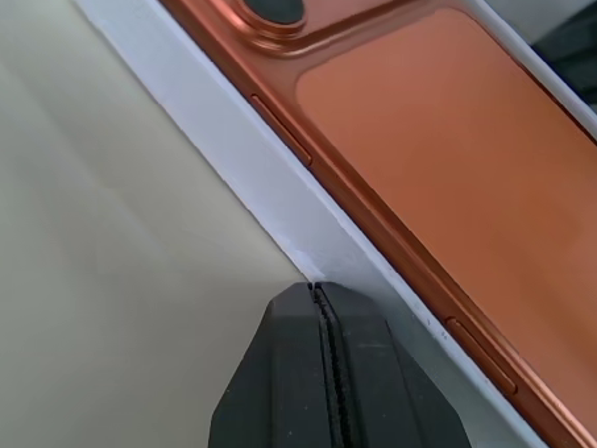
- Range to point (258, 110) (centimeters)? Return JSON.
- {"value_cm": 10.0}
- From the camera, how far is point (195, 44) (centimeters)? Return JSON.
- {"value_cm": 10.3}
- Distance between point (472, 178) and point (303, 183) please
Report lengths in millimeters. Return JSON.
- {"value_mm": 33}
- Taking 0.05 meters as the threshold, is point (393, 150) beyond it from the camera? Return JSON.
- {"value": true}
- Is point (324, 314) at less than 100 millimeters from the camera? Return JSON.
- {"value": true}
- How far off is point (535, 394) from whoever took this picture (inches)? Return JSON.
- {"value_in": 3.2}
